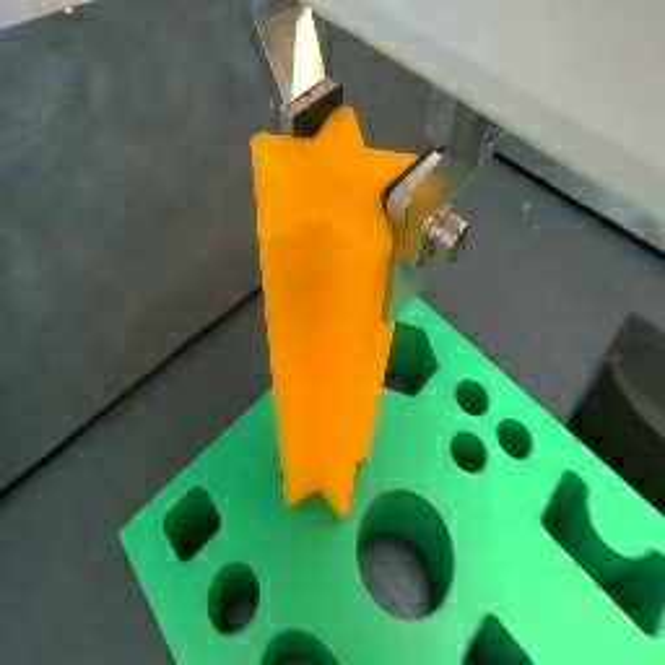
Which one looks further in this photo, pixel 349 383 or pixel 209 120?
pixel 209 120

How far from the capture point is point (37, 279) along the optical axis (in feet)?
0.952

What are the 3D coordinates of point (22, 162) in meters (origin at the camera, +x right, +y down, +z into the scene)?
(-0.213, -0.092, 0.284)

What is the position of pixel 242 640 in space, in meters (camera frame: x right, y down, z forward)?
(-0.040, 0.112, 0.198)

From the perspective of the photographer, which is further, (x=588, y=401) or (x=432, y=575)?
(x=588, y=401)

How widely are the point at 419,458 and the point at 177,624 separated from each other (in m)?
0.148

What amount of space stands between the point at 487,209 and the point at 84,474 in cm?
43.9

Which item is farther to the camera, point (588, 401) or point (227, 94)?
point (227, 94)

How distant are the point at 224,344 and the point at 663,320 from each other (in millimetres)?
408

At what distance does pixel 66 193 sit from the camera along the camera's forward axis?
30.0 cm

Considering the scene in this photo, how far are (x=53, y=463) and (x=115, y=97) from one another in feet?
0.708

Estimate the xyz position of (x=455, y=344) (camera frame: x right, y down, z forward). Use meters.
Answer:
(0.094, 0.005, 0.292)

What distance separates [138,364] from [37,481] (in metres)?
0.092

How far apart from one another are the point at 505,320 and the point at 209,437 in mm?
273

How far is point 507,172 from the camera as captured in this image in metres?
0.502

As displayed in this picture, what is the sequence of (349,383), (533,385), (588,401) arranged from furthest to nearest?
1. (533,385)
2. (588,401)
3. (349,383)

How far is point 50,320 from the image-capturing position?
0.295 meters

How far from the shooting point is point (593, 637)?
0.200 m

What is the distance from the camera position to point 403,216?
0.365ft

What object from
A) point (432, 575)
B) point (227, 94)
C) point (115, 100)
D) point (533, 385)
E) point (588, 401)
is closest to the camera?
point (432, 575)

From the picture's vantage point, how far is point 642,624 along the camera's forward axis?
8.65 inches

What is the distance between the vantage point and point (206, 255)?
0.359 meters

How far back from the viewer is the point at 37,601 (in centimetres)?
25.2
